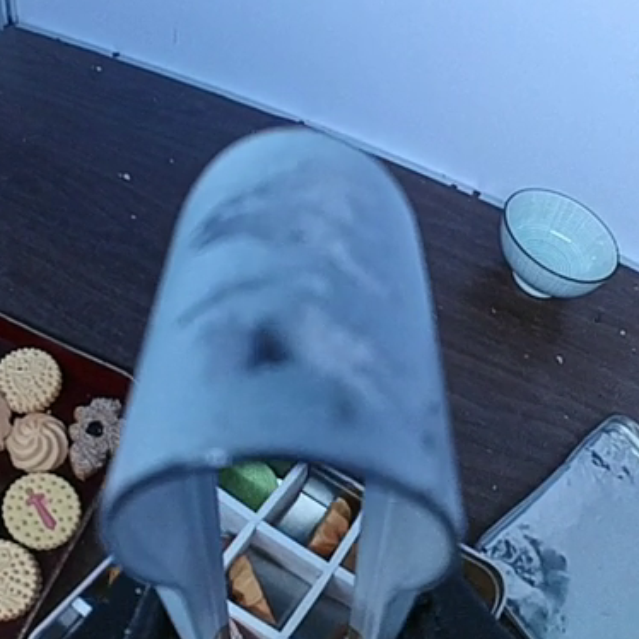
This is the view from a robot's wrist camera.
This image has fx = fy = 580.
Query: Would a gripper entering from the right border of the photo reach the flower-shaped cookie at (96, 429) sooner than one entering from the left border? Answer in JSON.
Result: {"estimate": "no"}
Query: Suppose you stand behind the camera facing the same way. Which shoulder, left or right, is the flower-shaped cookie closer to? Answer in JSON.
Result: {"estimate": "left"}
